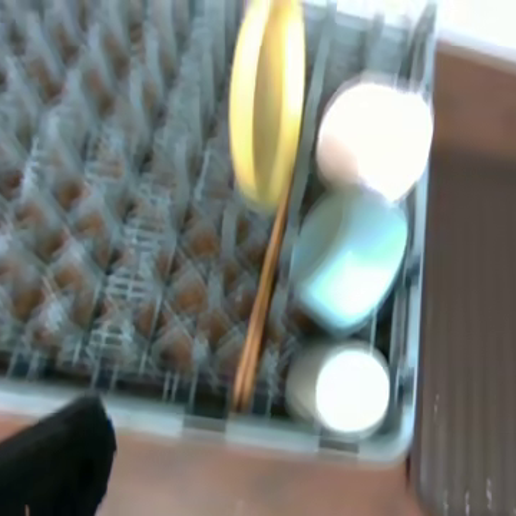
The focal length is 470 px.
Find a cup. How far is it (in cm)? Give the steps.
Pixel: (340, 387)
Edges: (337, 341), (337, 435)
Size in the image = 435 − 341 = 94 px
True size ≈ 6.7 cm
Distance from the camera = focal length × true size / size in the image = 470 × 6.7 / 94 = 33.5 cm
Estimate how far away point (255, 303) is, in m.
0.433
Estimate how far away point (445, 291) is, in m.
0.491
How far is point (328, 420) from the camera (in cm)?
33.7
